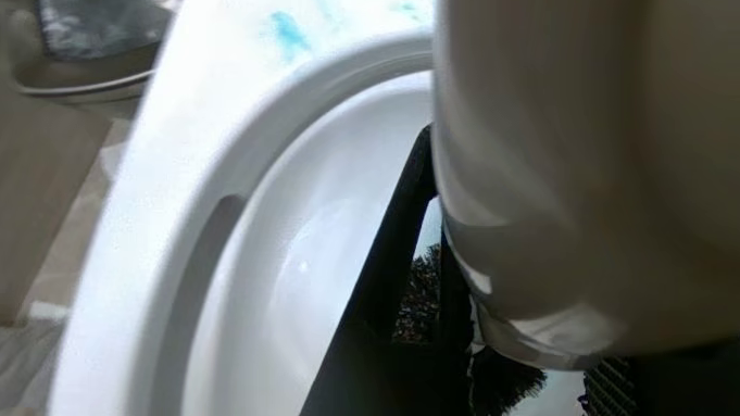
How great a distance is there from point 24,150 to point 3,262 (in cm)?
14.3

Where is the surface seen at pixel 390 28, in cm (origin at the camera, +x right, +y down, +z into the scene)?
(1.1, -9.2, 35.6)

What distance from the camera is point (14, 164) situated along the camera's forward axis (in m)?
0.779

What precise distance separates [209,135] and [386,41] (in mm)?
106

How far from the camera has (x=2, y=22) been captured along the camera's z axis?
56.6 cm

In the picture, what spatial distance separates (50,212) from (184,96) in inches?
21.77

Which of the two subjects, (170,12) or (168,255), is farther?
(170,12)

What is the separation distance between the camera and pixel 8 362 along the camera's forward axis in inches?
27.52

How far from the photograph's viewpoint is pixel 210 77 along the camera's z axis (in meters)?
0.382

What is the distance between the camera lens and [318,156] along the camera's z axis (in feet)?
1.458

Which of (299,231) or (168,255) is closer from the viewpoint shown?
(168,255)

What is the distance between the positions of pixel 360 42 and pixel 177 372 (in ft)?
0.708

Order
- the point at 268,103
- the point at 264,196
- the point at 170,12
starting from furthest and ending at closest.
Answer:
the point at 170,12 > the point at 264,196 > the point at 268,103

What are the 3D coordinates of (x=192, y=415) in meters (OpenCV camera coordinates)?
(-0.103, 0.122, 0.433)

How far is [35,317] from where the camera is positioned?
0.882m

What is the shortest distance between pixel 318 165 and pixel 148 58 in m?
0.177

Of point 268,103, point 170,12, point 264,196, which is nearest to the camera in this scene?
point 268,103

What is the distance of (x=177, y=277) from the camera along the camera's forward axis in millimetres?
394

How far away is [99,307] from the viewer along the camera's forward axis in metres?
0.388

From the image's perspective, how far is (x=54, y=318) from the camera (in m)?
0.870

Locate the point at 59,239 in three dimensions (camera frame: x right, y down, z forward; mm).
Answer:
(-371, 36, 894)

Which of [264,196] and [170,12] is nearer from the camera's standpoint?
[264,196]

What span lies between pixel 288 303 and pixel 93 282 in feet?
0.438
